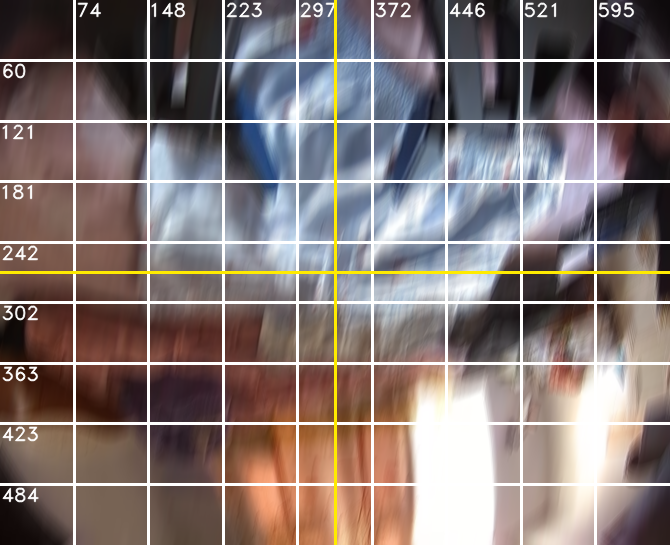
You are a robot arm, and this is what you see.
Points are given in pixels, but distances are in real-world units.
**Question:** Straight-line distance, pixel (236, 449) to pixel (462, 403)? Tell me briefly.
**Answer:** ~1426 millimeters

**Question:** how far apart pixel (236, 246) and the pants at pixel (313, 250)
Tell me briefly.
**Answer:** Best guess: 78 millimeters.

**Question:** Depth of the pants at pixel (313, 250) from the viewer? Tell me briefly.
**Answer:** Roughly 247 millimeters.

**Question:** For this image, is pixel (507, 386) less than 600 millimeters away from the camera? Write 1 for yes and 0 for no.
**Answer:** 0

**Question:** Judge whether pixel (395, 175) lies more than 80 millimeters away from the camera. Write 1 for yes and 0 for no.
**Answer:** 1

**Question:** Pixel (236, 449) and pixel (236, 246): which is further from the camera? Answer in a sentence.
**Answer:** Pixel (236, 449) sits farther back.

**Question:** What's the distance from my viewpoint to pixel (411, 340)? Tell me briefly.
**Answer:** About 584 millimeters.

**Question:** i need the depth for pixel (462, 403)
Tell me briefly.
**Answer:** Around 1361 millimeters.

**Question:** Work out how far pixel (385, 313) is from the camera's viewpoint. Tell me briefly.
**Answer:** 481 millimeters from the camera.

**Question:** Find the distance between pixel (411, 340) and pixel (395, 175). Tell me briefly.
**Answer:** 552 millimeters or so.

